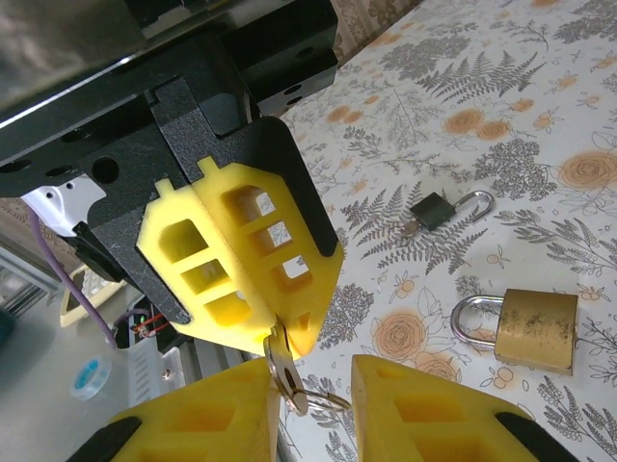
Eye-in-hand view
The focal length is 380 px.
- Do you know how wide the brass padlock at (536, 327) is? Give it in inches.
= 1.8
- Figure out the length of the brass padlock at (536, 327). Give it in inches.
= 2.9
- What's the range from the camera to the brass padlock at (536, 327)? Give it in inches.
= 8.5
